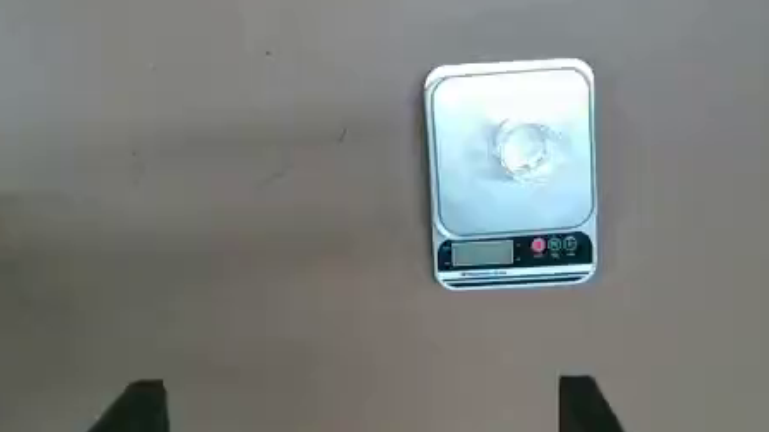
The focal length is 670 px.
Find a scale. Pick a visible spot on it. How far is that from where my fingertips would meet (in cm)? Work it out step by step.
Where the fingertips would meet: pixel (369, 381), depth ~ 15.6 cm
Scale: pixel (508, 124), depth ~ 56.7 cm
Forward = object depth - fingertip depth = 56.7 - 15.6 = 41.1 cm
Right of the fingertips ~ 9.7 cm
Down from the fingertips ~ -7.5 cm
Distance = sqrt(forward**2 + right**2 + down**2) = sqrt(41.1**2 + 9.7**2 + (-7.5)**2) = 42.9 cm
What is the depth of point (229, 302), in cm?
62.3
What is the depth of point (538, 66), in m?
0.56
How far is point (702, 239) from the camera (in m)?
0.61
